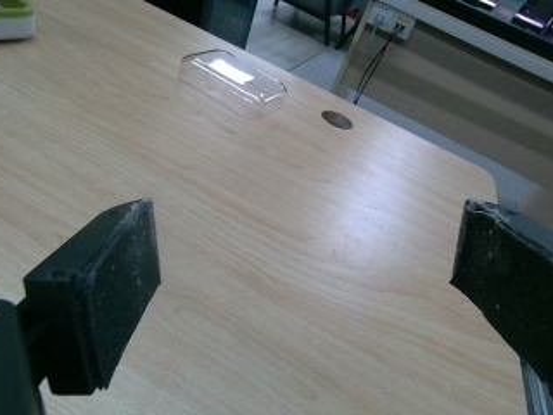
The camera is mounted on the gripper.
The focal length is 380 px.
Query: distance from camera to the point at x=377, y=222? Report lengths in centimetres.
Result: 38.2 cm
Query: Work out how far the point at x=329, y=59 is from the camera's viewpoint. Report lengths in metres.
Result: 2.859 m
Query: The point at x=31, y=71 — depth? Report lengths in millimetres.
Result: 418 mm
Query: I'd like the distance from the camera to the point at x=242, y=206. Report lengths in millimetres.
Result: 344 mm
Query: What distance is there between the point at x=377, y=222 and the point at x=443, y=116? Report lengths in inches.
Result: 48.3 in
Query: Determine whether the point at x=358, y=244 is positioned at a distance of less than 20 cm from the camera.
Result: no
